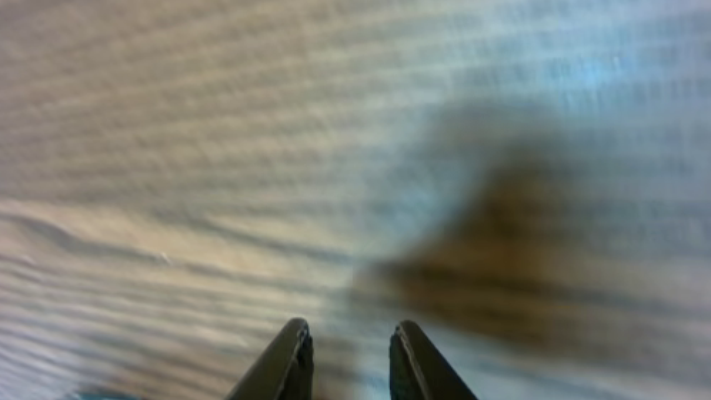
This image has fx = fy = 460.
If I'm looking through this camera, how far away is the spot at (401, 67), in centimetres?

11.5 cm

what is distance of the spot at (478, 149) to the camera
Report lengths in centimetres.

11.1 cm

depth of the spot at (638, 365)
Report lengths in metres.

0.104 m

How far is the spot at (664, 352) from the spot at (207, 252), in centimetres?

11.7 cm

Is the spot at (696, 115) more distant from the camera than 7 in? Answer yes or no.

no

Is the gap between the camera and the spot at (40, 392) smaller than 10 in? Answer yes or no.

yes

